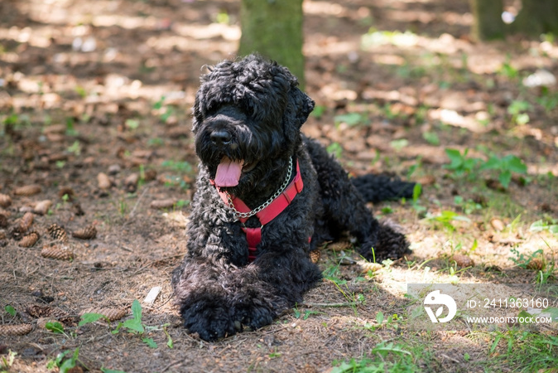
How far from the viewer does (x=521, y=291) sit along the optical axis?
13.2 ft

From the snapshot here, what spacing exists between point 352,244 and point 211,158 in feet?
5.95

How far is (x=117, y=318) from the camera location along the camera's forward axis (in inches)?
143

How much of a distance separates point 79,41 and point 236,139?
7.20m

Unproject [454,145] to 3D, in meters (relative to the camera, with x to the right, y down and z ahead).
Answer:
(2.21, -0.52, 6.79)

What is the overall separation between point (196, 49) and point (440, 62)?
4.25 metres

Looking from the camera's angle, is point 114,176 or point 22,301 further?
point 114,176

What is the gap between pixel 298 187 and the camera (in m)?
4.11

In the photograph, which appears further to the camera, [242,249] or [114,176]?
[114,176]

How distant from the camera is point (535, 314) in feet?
12.0

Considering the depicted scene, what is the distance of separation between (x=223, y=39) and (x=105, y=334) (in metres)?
7.58

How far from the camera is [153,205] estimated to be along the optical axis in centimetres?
524

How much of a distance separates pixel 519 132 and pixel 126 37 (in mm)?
6997

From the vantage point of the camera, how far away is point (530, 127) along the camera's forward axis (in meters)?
7.17

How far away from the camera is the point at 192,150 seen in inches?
253

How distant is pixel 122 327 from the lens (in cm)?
354

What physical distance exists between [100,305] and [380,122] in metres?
4.73

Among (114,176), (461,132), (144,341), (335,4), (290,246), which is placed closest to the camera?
(144,341)

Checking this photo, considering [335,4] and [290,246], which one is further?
[335,4]

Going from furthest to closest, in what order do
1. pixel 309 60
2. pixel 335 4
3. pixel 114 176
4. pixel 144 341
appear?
pixel 335 4 > pixel 309 60 > pixel 114 176 > pixel 144 341

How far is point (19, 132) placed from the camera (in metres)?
6.53

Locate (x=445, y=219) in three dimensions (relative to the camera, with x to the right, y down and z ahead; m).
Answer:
(1.52, 0.30, 4.93)

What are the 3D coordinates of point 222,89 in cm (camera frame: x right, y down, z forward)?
(-39, -67, 371)
